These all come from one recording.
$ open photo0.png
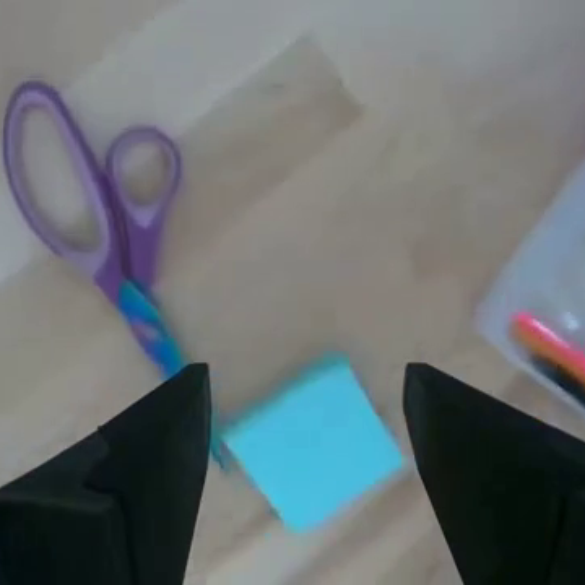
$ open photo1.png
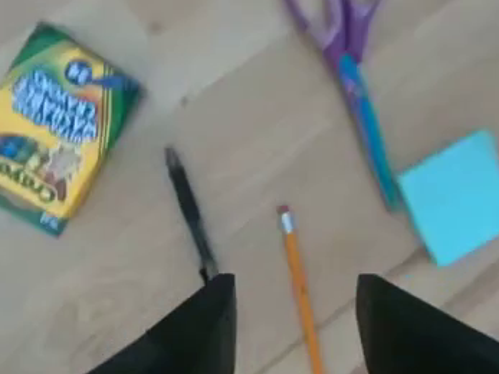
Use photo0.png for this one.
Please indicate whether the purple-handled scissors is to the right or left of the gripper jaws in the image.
left

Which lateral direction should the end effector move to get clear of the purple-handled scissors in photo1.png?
left

